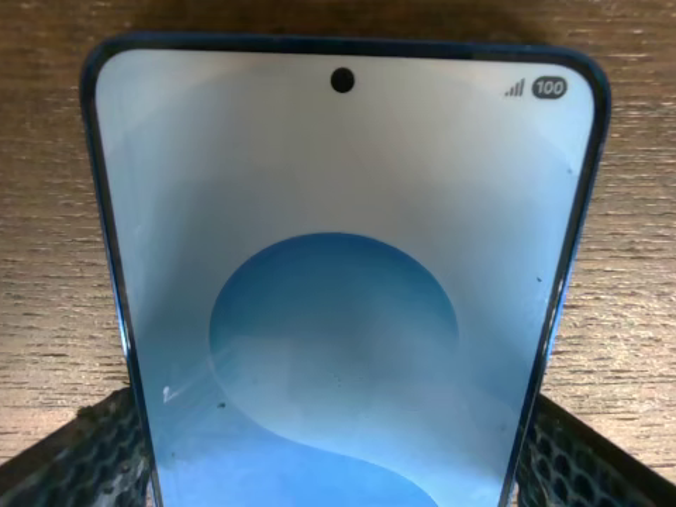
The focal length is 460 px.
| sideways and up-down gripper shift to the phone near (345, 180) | 0.2 cm right / 5.3 cm up. |
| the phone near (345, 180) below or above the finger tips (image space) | Above. |
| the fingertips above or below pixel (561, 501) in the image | Above. |
